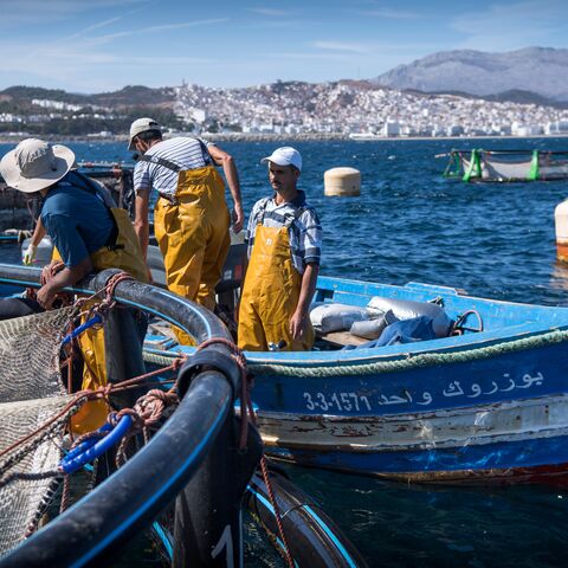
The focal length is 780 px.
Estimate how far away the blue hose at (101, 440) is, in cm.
215.6
